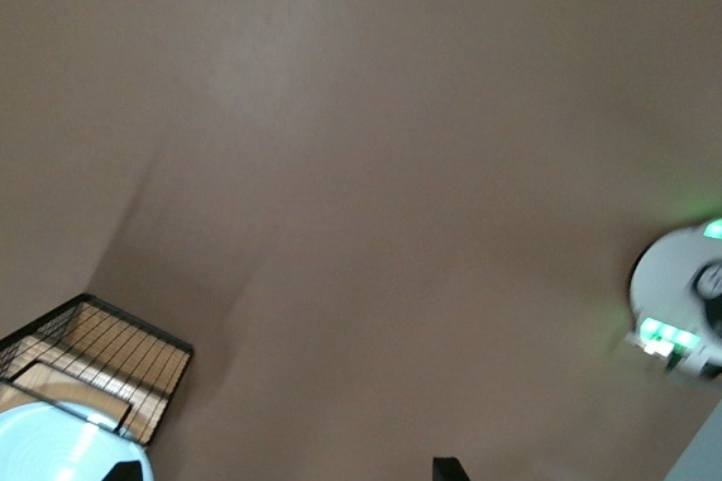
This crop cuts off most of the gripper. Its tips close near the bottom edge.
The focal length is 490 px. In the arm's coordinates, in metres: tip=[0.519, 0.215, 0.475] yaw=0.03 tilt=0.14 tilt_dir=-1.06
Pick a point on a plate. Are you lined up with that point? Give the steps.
Plate: pixel (34, 462)
Going straight down, the gripper lands at: (284, 247)
Gap right in the image ≈ -0.245 m
Gap up in the image ≈ -0.171 m
Image right, in the arm's axes = (cos(yaw), sin(yaw)) = (cos(0.03), sin(0.03)) = (1.000, 0.030)
Image up, in the arm's axes = (-sin(yaw), cos(yaw)) = (-0.030, 1.000)
Move = gap right * image right + gap up * image up = -0.245 * (1.000, 0.030) + (-0.171) * (-0.030, 1.000) = (-0.240, -0.178) m
Target = tip + move = (0.519, 0.215) + (-0.240, -0.178) = (0.279, 0.037) m
Length of the move = sqrt((-0.240)^2 + (-0.178)^2) = 0.299 m
Lined up (within 0.02 m)? 0.299 >= 0.02, so no
